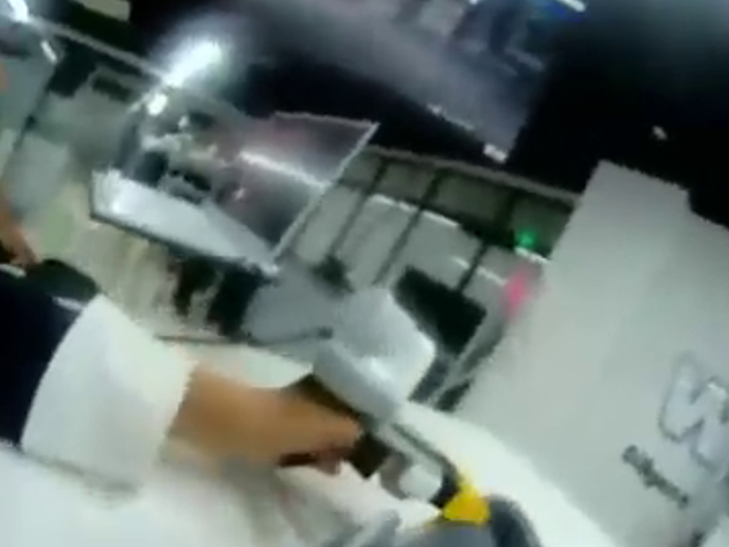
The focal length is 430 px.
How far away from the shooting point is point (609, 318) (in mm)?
2682

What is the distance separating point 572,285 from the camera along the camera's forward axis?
2898mm

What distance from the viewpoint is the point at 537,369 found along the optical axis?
2899mm

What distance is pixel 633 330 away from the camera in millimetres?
2563

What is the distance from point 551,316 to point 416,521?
9.358 ft

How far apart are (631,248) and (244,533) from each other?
10.444 ft

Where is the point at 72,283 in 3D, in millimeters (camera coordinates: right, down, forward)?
(-333, -5, 423)

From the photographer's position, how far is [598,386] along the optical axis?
2.608 m

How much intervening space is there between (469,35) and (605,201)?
9.179 feet

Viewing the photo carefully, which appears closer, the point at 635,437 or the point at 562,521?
the point at 562,521

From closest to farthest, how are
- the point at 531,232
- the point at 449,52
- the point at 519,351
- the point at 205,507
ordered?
the point at 205,507, the point at 449,52, the point at 519,351, the point at 531,232

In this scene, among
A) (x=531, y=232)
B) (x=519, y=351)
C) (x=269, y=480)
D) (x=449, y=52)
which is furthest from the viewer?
(x=531, y=232)

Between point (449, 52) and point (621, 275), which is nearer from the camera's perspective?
point (449, 52)

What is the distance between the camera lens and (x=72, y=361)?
0.206 metres

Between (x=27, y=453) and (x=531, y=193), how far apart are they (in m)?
4.304

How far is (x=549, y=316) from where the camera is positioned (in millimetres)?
2948

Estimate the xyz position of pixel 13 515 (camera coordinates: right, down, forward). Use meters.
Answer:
(-0.182, 0.115, 0.143)

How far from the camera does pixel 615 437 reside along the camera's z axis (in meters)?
2.449

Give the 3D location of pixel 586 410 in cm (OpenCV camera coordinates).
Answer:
(155.9, 84.6, 261.1)

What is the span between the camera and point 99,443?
20.6 cm

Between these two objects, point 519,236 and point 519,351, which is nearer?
point 519,351

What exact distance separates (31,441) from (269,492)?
193 mm

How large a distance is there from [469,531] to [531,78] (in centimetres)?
60.4
